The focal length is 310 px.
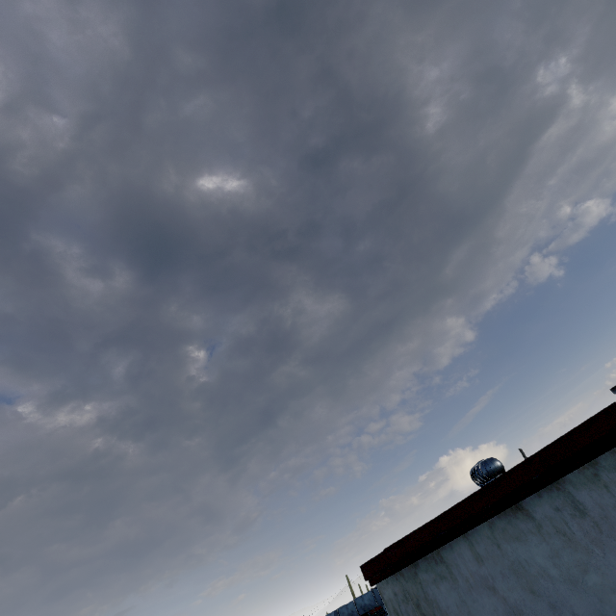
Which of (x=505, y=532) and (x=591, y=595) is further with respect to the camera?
(x=505, y=532)

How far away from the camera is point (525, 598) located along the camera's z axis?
3041 millimetres

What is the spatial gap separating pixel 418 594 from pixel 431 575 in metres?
0.36

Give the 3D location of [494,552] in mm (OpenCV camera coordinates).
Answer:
(1998, 2628, 3305)

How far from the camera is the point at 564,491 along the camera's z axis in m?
2.95

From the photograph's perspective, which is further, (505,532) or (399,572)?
(399,572)

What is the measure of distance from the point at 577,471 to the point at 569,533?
1.90 ft

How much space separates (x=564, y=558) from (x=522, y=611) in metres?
0.74

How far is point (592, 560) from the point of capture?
8.94 feet

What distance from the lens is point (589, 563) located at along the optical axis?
8.98 feet

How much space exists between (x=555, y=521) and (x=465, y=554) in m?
1.12

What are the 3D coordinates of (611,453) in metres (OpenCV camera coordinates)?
(2.70, 1.30, 2.74)

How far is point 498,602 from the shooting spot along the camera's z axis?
10.5ft

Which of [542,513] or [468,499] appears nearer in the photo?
[542,513]

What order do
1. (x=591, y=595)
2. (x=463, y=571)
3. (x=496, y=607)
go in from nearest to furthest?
(x=591, y=595) < (x=496, y=607) < (x=463, y=571)

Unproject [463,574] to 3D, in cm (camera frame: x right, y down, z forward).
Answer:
(177, 302, 350)

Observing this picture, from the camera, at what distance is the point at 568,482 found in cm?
294

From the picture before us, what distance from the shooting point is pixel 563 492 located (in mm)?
2951

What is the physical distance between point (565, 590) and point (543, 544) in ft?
1.13

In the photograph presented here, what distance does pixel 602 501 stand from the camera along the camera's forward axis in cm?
274

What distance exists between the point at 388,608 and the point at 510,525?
2.23 meters

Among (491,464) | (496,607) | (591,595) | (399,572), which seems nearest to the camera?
(591,595)

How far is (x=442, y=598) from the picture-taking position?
11.9 ft
